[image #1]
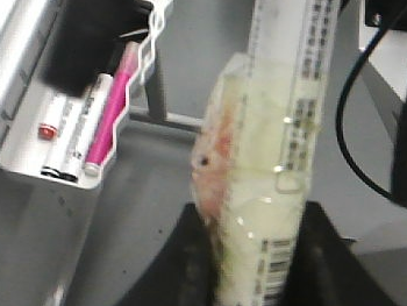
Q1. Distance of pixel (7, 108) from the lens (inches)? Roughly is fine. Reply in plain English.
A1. Looking through the camera, pixel (7, 108) is about 14 inches away.

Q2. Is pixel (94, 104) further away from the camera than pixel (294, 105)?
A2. Yes

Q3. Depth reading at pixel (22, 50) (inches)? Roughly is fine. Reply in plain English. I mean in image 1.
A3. Pixel (22, 50) has a depth from the camera of 14 inches.

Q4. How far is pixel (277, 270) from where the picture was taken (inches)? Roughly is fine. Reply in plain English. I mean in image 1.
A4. The distance between the camera and pixel (277, 270) comes out to 4 inches.

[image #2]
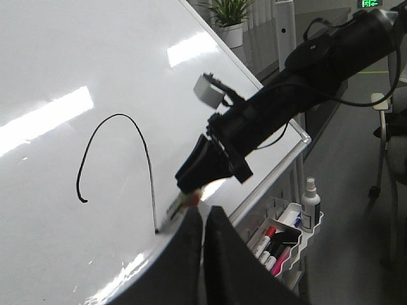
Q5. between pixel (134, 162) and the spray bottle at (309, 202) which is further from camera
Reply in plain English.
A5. When pixel (134, 162) and the spray bottle at (309, 202) are compared by camera distance, the farther is the spray bottle at (309, 202).

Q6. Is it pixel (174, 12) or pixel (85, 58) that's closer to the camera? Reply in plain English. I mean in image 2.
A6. Between pixel (174, 12) and pixel (85, 58), the one more in the foreground is pixel (85, 58).

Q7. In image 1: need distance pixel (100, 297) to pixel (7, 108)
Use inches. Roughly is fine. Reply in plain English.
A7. From pixel (100, 297) to pixel (7, 108) it is 32 inches.

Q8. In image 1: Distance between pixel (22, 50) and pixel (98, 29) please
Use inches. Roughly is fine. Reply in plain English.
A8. Pixel (22, 50) and pixel (98, 29) sit about 11 inches from each other.

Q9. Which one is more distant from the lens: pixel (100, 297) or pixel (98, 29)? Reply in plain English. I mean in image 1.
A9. Between pixel (100, 297) and pixel (98, 29), the object deeper in the scene is pixel (100, 297).

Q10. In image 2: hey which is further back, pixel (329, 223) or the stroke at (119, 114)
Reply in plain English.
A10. Looking at pixel (329, 223) and the stroke at (119, 114), the one further back is pixel (329, 223).

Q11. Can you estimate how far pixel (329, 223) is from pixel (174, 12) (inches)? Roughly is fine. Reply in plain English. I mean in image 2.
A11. Pixel (329, 223) lies at a distance from pixel (174, 12) of about 55 inches.

